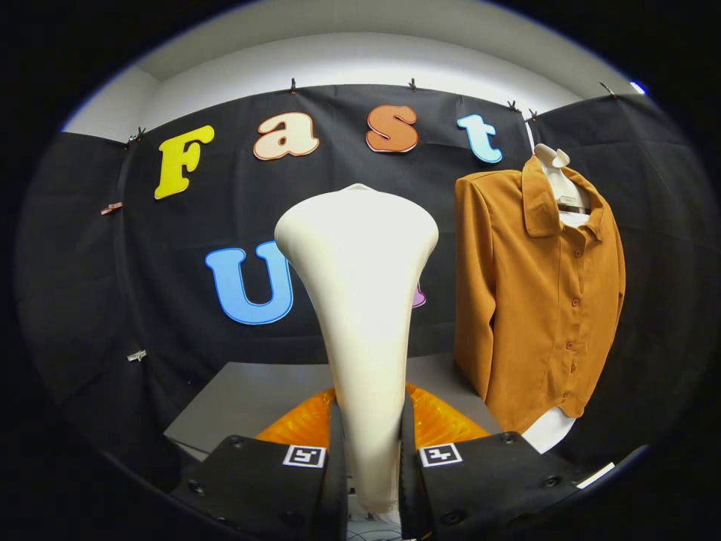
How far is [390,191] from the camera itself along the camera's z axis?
2.518ft

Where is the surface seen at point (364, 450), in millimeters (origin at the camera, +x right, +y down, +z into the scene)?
(0, 105, 93)

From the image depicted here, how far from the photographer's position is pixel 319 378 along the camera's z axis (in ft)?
1.283

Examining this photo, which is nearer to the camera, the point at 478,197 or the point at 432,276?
the point at 478,197

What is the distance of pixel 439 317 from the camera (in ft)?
2.736

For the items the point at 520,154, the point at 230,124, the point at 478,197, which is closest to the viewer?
the point at 478,197

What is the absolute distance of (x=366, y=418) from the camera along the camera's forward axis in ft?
0.318

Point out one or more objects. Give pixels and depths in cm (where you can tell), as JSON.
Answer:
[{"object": "grey table", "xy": [240, 401], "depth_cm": 31.0}, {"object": "white garment steamer", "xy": [360, 300], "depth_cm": 10.6}, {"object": "rust-brown button-up shirt", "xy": [537, 300], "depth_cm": 29.8}, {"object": "white hanger", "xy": [553, 167]}]

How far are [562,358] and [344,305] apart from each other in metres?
0.446

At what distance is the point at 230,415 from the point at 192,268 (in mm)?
624

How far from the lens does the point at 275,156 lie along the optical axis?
0.697m

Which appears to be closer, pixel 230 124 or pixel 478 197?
pixel 478 197

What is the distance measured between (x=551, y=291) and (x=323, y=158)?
752 millimetres

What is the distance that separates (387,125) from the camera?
728 mm

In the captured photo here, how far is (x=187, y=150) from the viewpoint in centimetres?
63.2

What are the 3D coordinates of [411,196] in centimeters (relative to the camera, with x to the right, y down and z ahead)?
(16.9, -28.6, 77.7)

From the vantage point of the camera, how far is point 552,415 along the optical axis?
0.289m

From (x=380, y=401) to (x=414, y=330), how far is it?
770 mm
